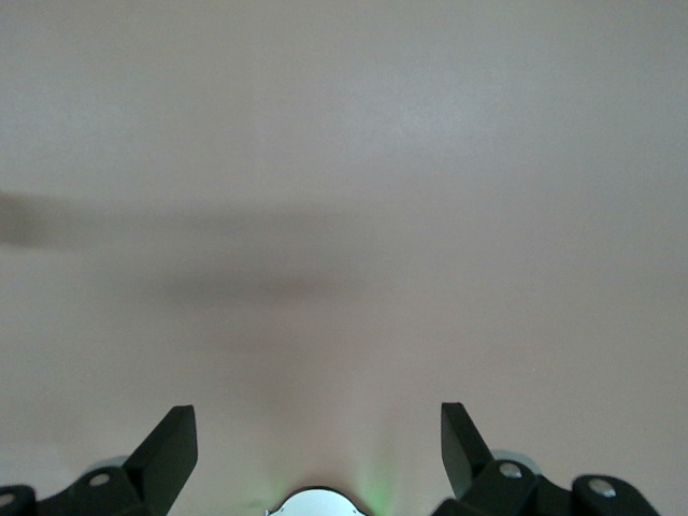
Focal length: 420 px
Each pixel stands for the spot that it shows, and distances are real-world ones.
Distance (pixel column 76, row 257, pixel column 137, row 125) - 0.224 meters.
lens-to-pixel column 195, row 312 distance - 0.644 meters.
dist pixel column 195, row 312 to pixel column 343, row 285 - 0.235 meters.
